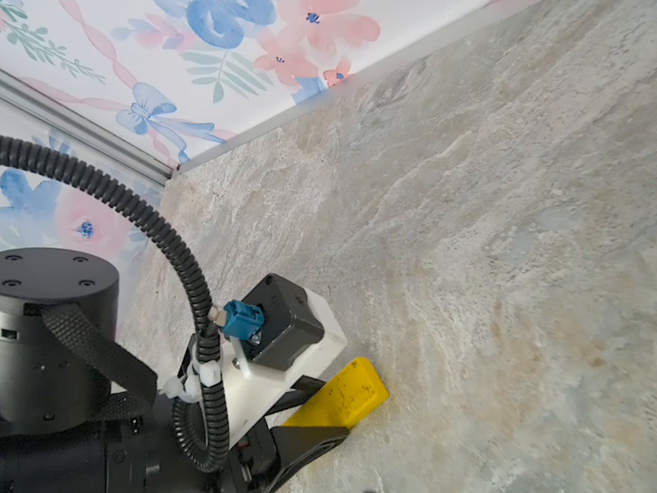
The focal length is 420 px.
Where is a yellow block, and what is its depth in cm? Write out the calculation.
Location: (355, 393)
Edge pixels: (322, 388), (354, 425)
Size in the image = sqrt((354 - 322)**2 + (425 - 388)**2) = 49 px
True size ~ 3.2 cm
Distance = focal length * true size / size in the image = 420 * 3.2 / 49 = 27.4 cm
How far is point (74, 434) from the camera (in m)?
0.198
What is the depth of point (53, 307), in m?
0.158
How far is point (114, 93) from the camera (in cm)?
60.6
